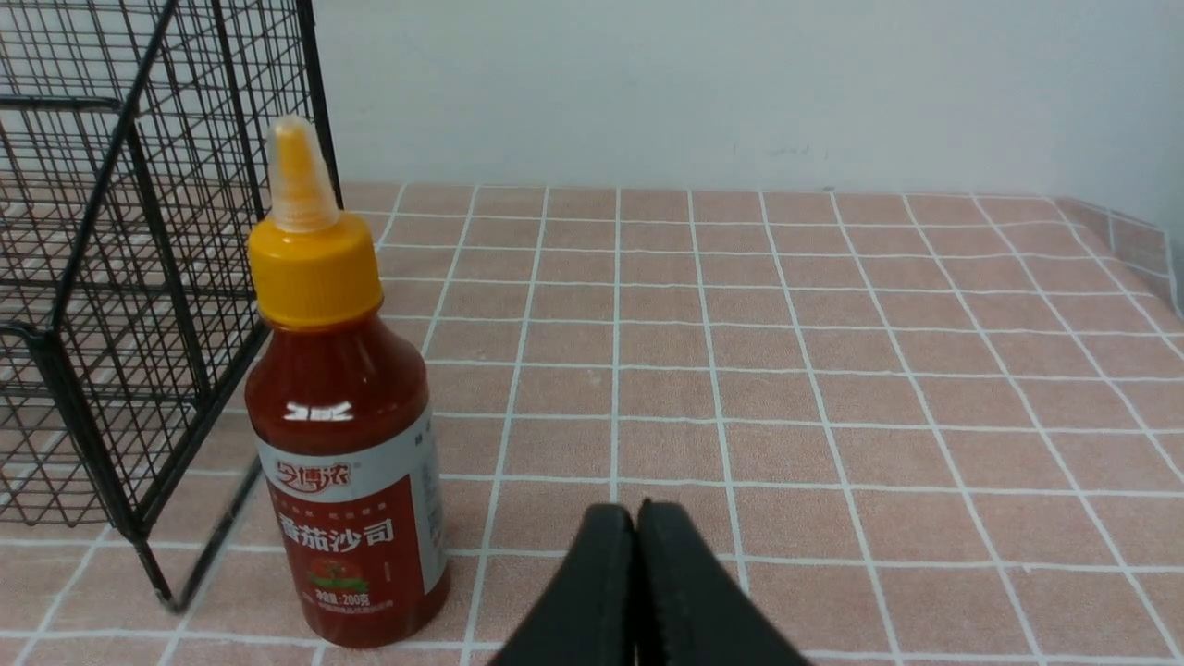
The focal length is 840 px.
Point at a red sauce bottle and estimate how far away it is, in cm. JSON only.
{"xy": [339, 405], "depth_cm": 22.3}
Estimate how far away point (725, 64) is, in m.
0.541
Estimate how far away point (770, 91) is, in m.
0.552
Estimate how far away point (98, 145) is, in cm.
56.3
